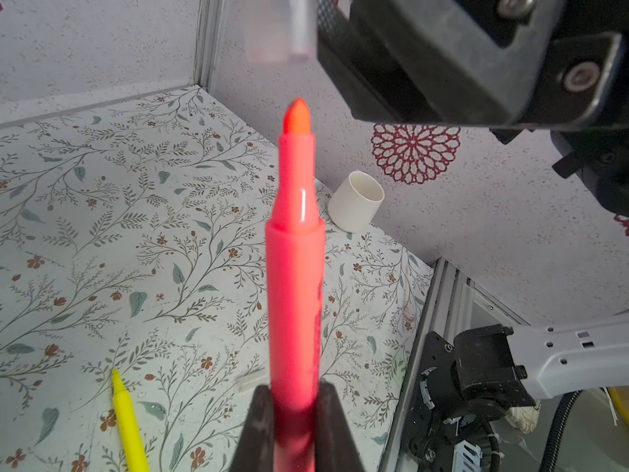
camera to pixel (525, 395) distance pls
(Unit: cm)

32.7

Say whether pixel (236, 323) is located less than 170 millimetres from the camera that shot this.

no

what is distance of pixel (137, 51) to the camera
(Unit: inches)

22.6

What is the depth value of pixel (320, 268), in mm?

71

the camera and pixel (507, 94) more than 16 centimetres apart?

no

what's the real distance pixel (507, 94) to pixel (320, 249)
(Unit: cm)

6.3

